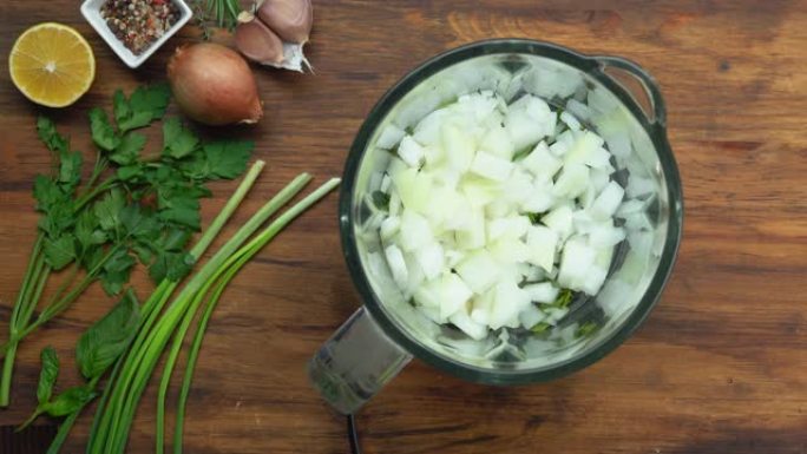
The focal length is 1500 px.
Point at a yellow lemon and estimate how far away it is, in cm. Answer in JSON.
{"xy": [52, 65], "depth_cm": 92.0}
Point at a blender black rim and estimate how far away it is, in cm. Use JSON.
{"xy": [636, 112], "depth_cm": 81.2}
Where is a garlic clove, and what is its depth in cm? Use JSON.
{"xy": [257, 40], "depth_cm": 92.5}
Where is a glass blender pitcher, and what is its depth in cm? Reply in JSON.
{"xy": [506, 347], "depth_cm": 84.6}
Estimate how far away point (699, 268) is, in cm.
93.5
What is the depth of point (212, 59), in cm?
90.8
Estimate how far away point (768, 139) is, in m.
0.94
